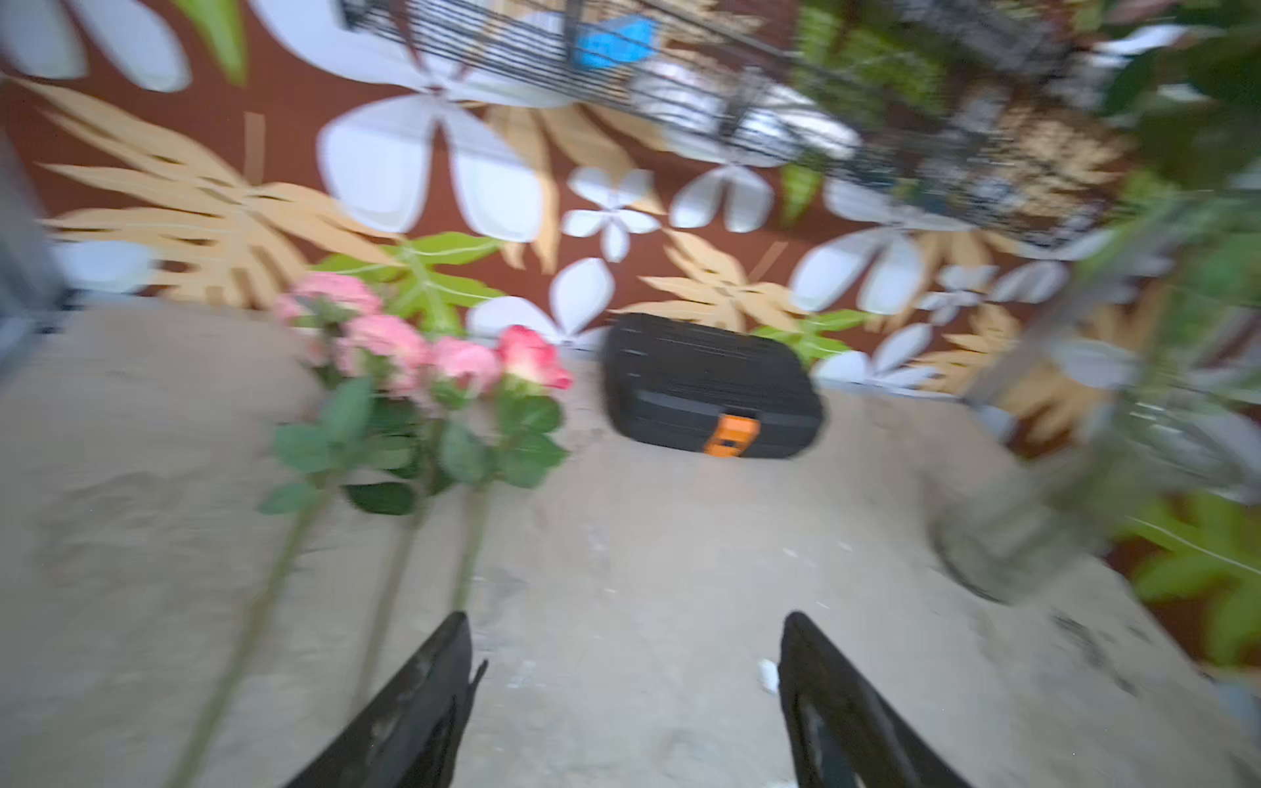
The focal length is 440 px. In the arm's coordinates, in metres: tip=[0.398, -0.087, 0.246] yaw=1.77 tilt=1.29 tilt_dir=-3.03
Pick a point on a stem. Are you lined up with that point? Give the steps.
Stem: at (260, 609)
Spot straight below the gripper: below the image
Offset right in the image ≈ -0.172 m
Offset up in the image ≈ 0.076 m
Image right, in the arm's axes = (cos(yaw), sin(yaw)) = (cos(1.77), sin(1.77)) = (-0.198, 0.980)
Image up, in the arm's axes = (-sin(yaw), cos(yaw)) = (-0.980, -0.198)
Move = offset right * image right + offset up * image up = -0.172 * (-0.198, 0.980) + 0.076 * (-0.980, -0.198) = (-0.040, -0.184) m
Target = tip + move = (0.398, -0.087) + (-0.040, -0.184) = (0.358, -0.271) m
Distance to move = sqrt((-0.040)^2 + (-0.184)^2) = 0.188 m
Lined up (within 0.02 m)? 0.188 >= 0.02, so no
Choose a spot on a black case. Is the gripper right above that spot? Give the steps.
Black case: at (685, 373)
Spot straight below the gripper: below the image
Offset right in the image ≈ 0.110 m
Offset up in the image ≈ 0.303 m
Image right, in the arm's axes = (cos(yaw), sin(yaw)) = (cos(1.77), sin(1.77)) = (-0.198, 0.980)
Image up, in the arm's axes = (-sin(yaw), cos(yaw)) = (-0.980, -0.198)
Move = offset right * image right + offset up * image up = 0.110 * (-0.198, 0.980) + 0.303 * (-0.980, -0.198) = (-0.319, 0.048) m
Target = tip + move = (0.398, -0.087) + (-0.319, 0.048) = (0.079, -0.039) m
Distance to move = sqrt((-0.319)^2 + 0.048^2) = 0.323 m
Lined up (within 0.02 m)? 0.323 >= 0.02, so no
